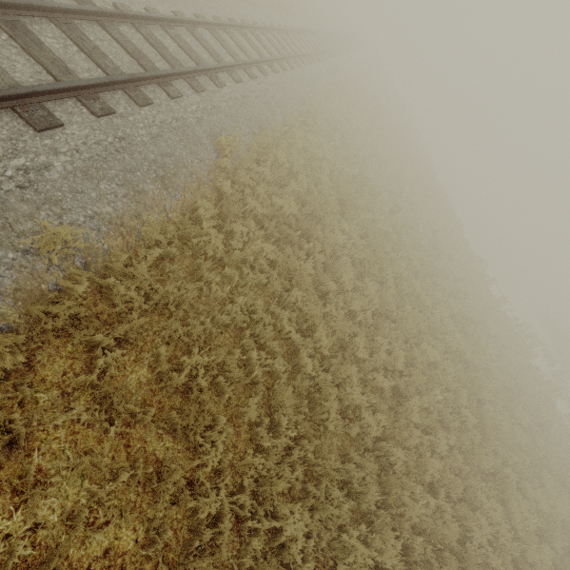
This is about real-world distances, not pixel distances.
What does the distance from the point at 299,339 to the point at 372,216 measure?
797 cm

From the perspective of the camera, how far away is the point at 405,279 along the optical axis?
40.4 ft

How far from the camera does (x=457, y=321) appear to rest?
13975mm

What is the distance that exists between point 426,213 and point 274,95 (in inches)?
474

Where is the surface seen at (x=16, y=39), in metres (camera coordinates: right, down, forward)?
(-4.12, -3.77, 4.52)

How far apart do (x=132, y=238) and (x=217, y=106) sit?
5014 mm

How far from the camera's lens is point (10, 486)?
9.91 feet

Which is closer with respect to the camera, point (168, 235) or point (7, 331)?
point (7, 331)

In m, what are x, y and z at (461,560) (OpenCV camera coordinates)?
(3.89, 6.07, 6.90)

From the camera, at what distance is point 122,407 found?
377cm

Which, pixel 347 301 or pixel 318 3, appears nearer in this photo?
pixel 347 301

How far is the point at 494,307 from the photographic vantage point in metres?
18.7

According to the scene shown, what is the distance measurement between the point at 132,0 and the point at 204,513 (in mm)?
10877

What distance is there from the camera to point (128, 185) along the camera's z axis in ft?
16.2

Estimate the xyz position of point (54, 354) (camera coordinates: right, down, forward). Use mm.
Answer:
(-2833, 852, 3713)

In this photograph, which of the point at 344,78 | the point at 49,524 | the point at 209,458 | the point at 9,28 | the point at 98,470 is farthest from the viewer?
the point at 344,78

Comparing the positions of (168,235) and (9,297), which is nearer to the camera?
(9,297)

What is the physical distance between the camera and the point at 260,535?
13.7ft

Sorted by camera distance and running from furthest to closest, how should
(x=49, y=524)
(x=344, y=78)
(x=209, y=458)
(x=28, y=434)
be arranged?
(x=344, y=78)
(x=209, y=458)
(x=28, y=434)
(x=49, y=524)

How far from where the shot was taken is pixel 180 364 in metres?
4.73
